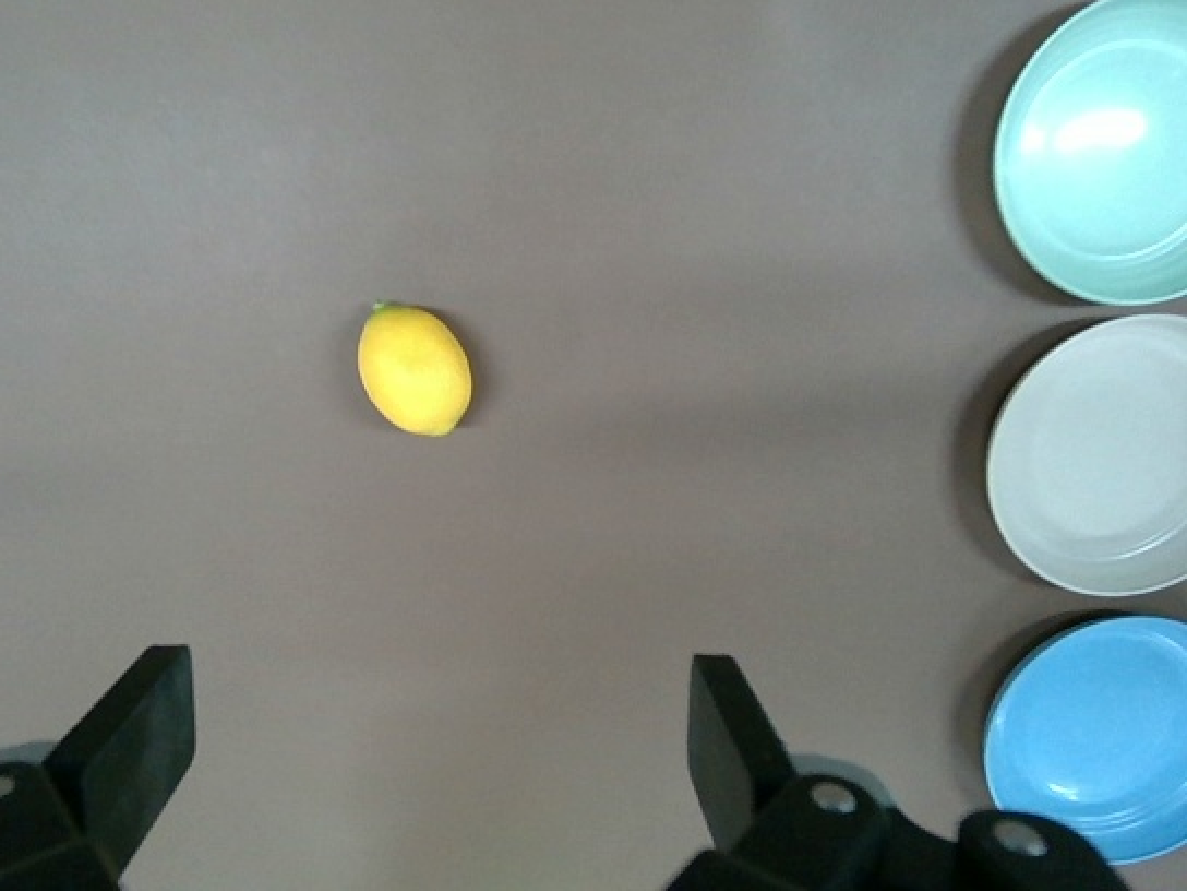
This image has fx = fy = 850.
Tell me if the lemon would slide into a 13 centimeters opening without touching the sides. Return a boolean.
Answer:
true
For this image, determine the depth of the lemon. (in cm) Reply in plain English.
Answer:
Its depth is about 52.1 centimeters.
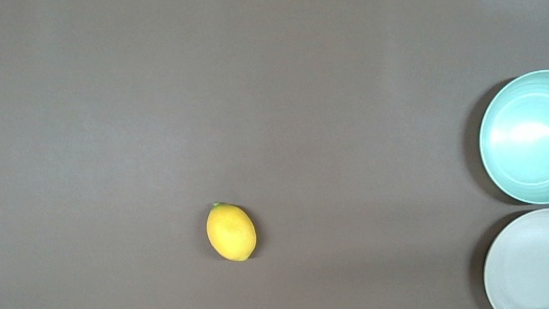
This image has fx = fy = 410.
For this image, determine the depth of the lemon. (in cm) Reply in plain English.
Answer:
Its depth is about 56.8 centimeters.
